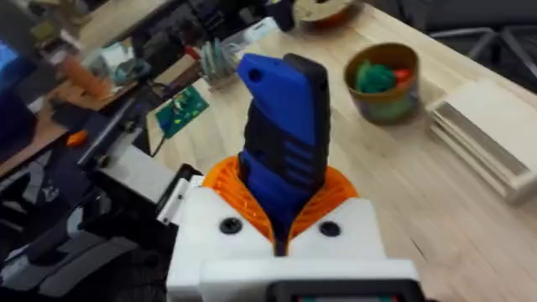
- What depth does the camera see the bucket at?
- 577 millimetres
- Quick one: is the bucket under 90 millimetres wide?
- No
